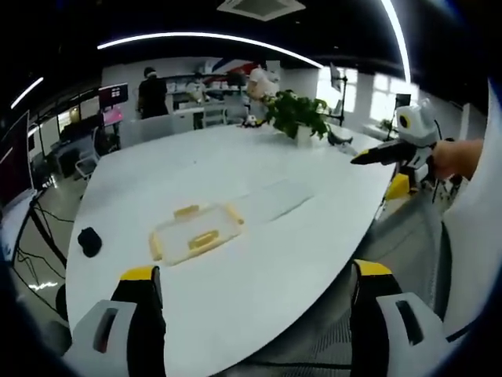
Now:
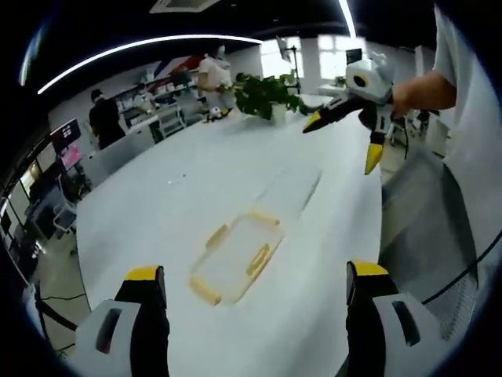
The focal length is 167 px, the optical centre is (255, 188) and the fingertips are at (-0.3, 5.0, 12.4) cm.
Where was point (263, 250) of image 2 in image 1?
[211, 234]
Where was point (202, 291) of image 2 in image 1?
[153, 246]
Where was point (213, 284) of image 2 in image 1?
[164, 245]
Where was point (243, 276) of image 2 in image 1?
[188, 249]
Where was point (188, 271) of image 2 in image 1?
[154, 228]
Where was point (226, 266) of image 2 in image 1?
[181, 236]
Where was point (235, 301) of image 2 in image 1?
[172, 265]
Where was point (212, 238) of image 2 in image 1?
[181, 210]
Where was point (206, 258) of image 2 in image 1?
[172, 225]
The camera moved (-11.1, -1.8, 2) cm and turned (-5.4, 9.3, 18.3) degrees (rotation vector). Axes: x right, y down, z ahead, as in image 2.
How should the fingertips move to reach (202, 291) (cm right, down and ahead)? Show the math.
Same point in image 1: (153, 246)
Lens distortion: too large to triangulate
Estimated depth ≈ 23.0 cm
Right of the camera ≈ -8.8 cm
Down from the camera ≈ 17.2 cm
Offset = (right, down, depth) - fingertips = (-8.8, 17.2, 23.0) - (-0.3, 5.0, 12.4) = (-8.5, 12.2, 10.6) cm
Between the fingers? no
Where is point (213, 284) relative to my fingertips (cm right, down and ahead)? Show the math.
Same point in image 1: (164, 245)
Lens distortion: too large to triangulate
Estimated depth ≈ 24.1 cm
Right of the camera ≈ -7.0 cm
Down from the camera ≈ 16.2 cm
Offset = (right, down, depth) - fingertips = (-7.0, 16.2, 24.1) - (-0.3, 5.0, 12.4) = (-6.7, 11.2, 11.7) cm
Between the fingers? no
